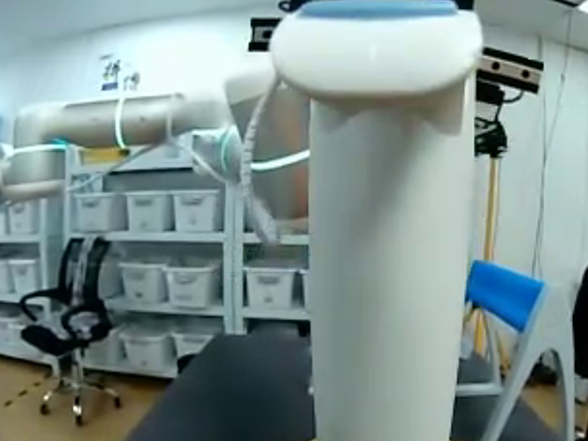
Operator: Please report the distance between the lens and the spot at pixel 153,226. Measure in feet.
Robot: 7.6
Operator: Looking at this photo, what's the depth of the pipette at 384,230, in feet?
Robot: 0.2
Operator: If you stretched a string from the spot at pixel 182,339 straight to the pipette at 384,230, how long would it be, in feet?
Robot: 8.1
